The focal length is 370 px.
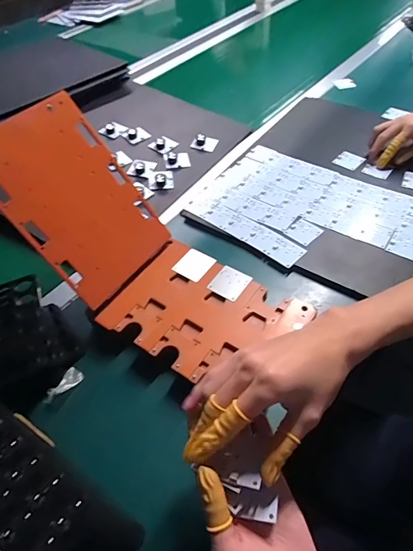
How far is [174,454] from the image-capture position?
0.41 metres

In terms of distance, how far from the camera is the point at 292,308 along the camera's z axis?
0.46 m

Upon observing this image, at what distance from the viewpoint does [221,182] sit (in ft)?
2.20

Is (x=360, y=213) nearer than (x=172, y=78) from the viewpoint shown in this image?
Yes

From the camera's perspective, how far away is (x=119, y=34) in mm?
1313

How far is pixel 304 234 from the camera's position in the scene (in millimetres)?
576

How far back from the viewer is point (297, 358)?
0.962ft

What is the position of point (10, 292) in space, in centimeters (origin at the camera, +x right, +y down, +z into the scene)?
(-23.9, 2.0, 44.8)

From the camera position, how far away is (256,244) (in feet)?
1.86

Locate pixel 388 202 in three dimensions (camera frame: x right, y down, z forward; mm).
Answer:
(293, -117, 594)

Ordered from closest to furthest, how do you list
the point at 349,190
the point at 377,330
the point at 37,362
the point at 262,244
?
the point at 377,330 → the point at 37,362 → the point at 262,244 → the point at 349,190

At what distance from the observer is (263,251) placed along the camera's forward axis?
1.835 ft

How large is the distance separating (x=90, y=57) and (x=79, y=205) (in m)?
1.32

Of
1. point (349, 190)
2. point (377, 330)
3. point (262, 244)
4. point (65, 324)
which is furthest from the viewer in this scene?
point (349, 190)

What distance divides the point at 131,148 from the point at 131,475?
0.60 metres

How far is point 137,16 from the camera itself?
1364mm

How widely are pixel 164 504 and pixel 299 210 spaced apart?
1.503ft

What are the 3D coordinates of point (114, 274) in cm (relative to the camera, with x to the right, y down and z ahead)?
(-12.2, -0.2, 49.2)

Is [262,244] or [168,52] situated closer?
[262,244]

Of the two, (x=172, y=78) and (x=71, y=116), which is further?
(x=172, y=78)

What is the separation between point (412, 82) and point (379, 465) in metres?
0.84

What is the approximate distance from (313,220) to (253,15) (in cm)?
97.4

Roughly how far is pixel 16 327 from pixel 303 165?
54.2 cm
